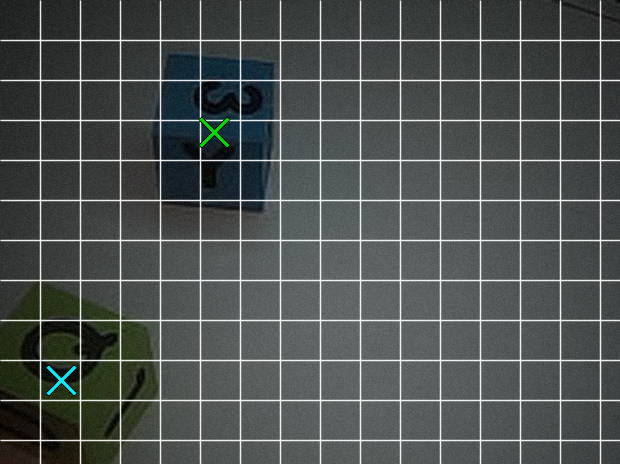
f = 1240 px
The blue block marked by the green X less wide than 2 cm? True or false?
False
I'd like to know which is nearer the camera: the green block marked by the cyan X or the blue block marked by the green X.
The green block is nearer.
